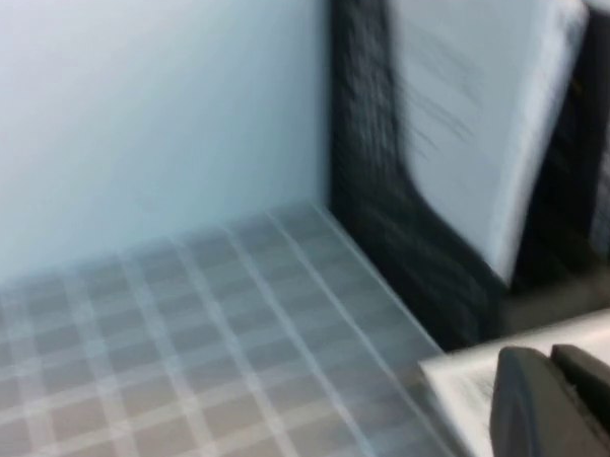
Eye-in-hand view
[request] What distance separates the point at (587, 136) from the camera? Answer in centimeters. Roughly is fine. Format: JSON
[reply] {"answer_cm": 40}
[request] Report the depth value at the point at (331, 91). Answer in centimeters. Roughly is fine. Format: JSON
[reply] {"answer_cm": 57}
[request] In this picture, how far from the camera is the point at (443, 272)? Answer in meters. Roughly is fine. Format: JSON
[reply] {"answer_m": 0.47}
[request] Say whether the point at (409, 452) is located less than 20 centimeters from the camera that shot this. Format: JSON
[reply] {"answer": false}
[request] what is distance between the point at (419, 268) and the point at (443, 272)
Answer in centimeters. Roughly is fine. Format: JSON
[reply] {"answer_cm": 4}
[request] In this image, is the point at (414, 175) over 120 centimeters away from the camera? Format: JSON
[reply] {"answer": false}
